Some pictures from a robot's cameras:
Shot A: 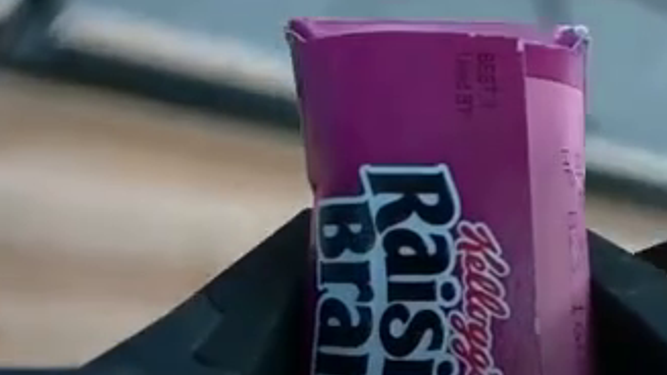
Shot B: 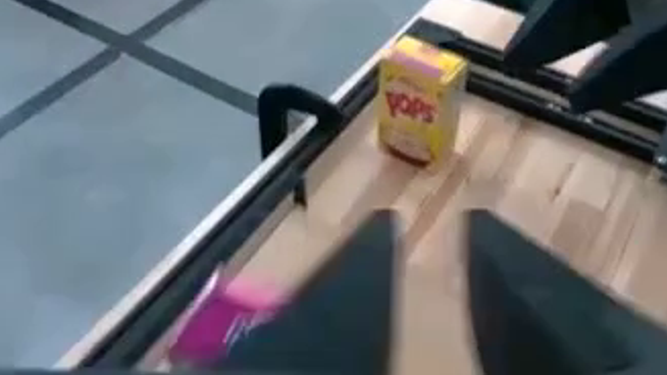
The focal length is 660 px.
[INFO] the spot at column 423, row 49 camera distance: 62.2 centimeters
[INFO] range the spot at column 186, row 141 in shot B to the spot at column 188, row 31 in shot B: 59.7 centimeters
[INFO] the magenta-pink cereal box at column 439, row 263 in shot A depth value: 7.4 centimeters
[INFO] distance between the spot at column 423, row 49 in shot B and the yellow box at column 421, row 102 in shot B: 5.1 centimeters
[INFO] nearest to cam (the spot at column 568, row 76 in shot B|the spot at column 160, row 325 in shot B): The spot at column 160, row 325 in shot B
